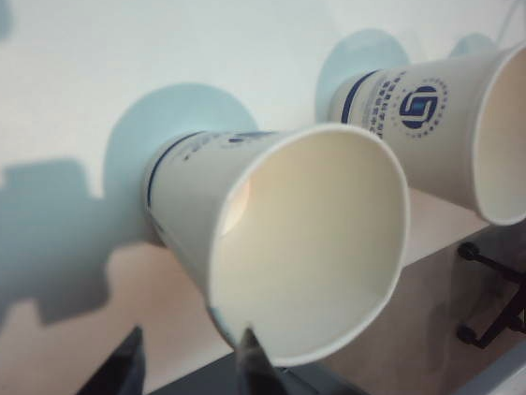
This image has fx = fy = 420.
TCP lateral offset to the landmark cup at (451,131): 90 mm right
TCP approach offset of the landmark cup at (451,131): 84 mm
